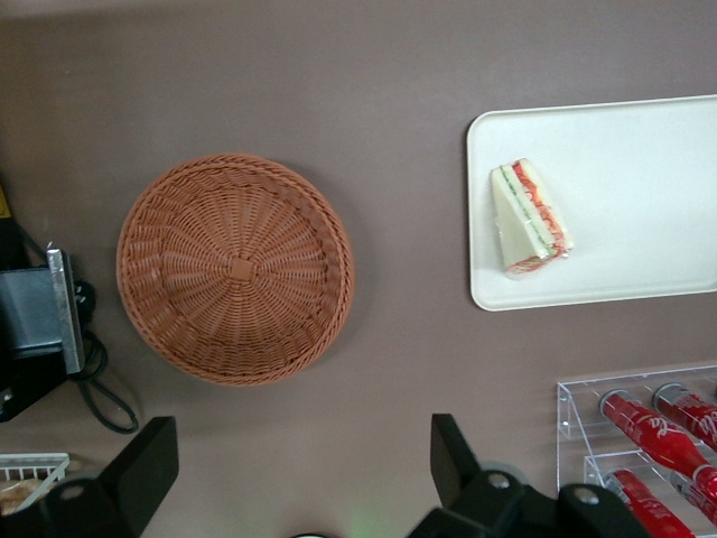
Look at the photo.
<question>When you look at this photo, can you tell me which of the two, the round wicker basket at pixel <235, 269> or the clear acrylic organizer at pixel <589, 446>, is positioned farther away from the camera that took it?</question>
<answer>The clear acrylic organizer</answer>
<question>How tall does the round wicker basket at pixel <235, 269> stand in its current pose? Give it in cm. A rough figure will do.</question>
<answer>About 6 cm</answer>
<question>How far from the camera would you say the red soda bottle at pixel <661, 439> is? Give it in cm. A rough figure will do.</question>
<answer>About 54 cm</answer>
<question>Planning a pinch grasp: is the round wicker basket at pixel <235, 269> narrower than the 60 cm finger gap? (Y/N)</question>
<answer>Y</answer>
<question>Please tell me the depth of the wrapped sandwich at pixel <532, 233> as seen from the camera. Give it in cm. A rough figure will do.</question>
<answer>About 51 cm</answer>
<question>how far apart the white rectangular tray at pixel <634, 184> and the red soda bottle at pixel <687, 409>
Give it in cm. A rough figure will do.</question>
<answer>About 33 cm</answer>
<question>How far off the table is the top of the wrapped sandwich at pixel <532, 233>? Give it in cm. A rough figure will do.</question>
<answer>About 11 cm</answer>
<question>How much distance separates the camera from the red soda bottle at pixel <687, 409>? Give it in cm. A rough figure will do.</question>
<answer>About 61 cm</answer>
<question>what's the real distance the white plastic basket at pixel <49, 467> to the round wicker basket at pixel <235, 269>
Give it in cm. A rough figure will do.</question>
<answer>About 41 cm</answer>
